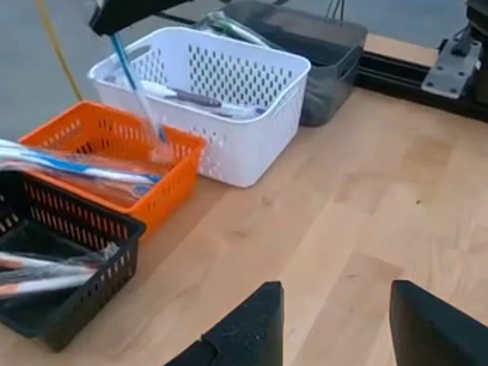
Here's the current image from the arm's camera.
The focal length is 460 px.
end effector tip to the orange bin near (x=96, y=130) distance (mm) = 439
